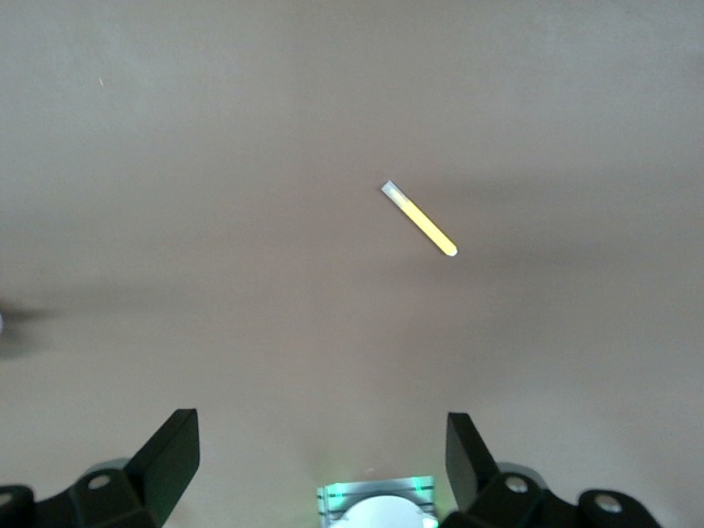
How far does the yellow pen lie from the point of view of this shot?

0.545 metres.

